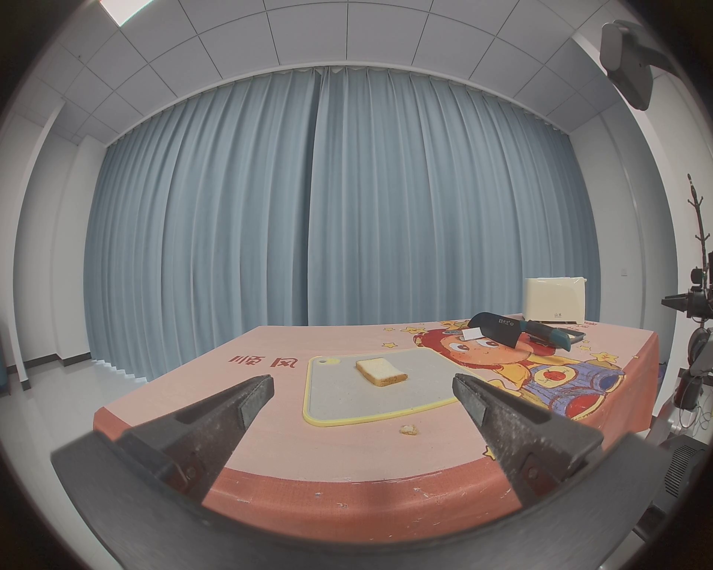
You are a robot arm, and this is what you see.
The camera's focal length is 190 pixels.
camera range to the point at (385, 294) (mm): 1197
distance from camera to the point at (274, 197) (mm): 1142
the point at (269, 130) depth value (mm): 1142
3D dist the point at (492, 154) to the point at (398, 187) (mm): 980
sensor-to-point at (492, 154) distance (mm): 1232
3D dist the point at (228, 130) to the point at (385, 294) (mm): 1769
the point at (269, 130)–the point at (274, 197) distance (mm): 610
